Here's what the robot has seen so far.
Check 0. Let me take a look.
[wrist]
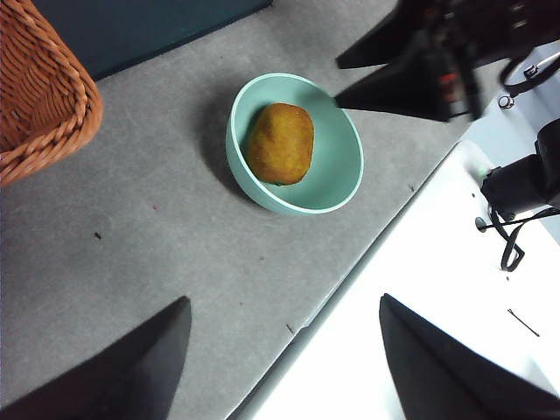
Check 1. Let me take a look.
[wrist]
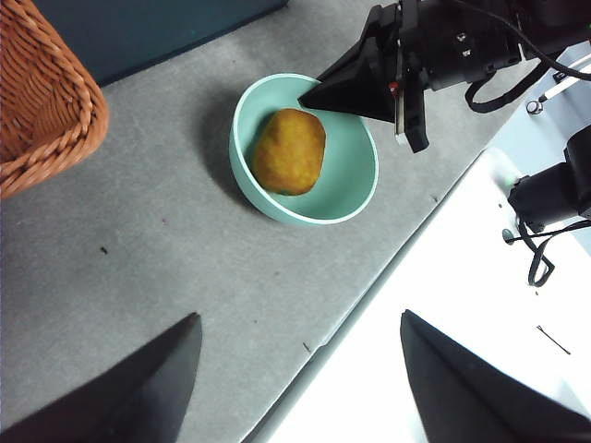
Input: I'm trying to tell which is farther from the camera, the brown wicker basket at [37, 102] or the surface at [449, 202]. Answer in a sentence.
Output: Checking the brown wicker basket at [37, 102] against the surface at [449, 202], the farther from the camera turns out to be the surface at [449, 202].
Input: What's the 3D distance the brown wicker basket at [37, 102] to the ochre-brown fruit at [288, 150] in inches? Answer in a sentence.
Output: The distance of the brown wicker basket at [37, 102] from the ochre-brown fruit at [288, 150] is about 6.3 in.
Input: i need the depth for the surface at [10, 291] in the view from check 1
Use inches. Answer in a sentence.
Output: The camera's distance to the surface at [10, 291] in the view from check 1 comes out to 9.5 in.
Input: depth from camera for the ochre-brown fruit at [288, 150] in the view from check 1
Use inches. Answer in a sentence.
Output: The camera depth at the ochre-brown fruit at [288, 150] in the view from check 1 is 12.3 in.
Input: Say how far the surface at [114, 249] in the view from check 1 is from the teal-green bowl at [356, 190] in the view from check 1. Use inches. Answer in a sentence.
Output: The 3D distance between the surface at [114, 249] in the view from check 1 and the teal-green bowl at [356, 190] in the view from check 1 comes to 7.1 in.
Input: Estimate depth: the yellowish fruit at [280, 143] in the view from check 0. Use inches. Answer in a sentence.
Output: Seen from the camera, the yellowish fruit at [280, 143] in the view from check 0 lies at a depth of 12.4 in.
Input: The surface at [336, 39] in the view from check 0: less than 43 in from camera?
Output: yep
